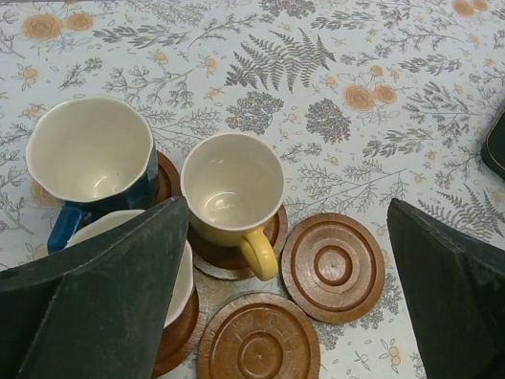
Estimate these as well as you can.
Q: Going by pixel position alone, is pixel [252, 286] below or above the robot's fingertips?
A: Below.
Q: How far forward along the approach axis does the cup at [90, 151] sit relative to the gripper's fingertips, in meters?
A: 0.118 m.
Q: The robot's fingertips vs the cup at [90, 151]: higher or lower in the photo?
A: Lower.
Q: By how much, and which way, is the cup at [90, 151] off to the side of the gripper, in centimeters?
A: Left by 16.3 cm.
